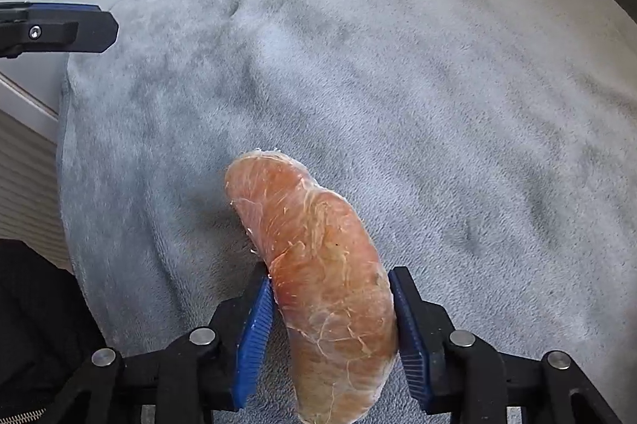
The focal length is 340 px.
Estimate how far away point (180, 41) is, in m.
0.210
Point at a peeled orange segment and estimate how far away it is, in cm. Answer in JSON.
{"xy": [333, 298], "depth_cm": 10.0}
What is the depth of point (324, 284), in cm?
10.1
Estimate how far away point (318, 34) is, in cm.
19.1
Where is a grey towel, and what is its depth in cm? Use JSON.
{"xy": [513, 142], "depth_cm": 15.0}
